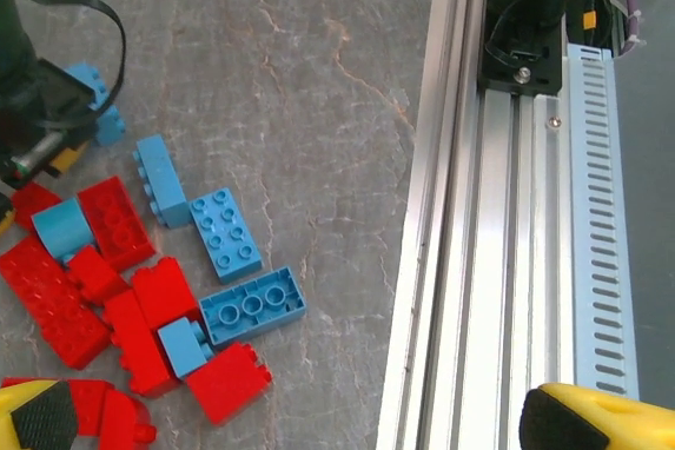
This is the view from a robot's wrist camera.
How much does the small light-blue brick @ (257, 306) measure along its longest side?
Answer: 6.5 cm
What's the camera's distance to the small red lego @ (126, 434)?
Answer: 25.9 cm
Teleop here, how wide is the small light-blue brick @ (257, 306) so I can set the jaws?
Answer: 3.4 cm
